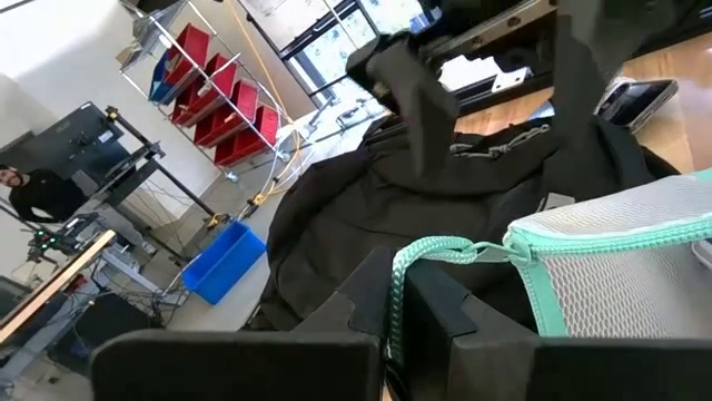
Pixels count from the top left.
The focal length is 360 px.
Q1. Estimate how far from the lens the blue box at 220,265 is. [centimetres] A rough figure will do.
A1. Around 254 cm.

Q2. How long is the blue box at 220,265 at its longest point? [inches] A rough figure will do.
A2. Around 22 in.

